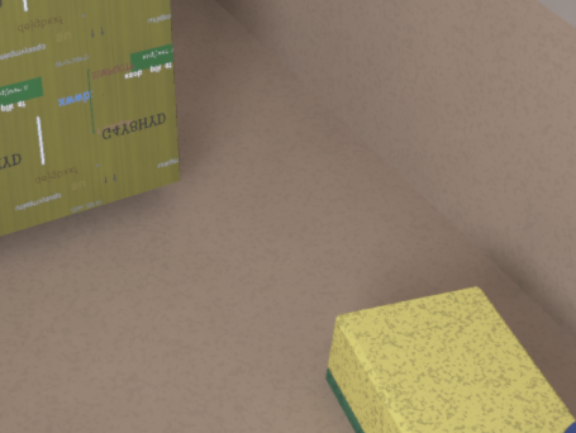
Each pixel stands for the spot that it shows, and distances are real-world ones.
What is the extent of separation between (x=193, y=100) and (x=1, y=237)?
0.450 ft

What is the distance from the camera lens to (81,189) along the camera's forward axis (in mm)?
549

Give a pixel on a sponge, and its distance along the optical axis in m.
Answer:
(455, 424), 0.455 m

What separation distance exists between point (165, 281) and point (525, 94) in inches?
6.55

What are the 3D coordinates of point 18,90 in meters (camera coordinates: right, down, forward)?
(-0.107, -0.050, 0.512)

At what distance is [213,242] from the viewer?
56.8 cm

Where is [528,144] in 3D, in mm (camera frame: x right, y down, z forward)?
(98, -29, 535)

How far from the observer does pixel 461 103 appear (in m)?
0.56

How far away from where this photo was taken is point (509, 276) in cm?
57.0

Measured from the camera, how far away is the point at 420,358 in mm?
478

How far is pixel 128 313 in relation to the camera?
529mm

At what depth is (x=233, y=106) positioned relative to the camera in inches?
25.48

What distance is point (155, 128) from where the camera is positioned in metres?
0.56
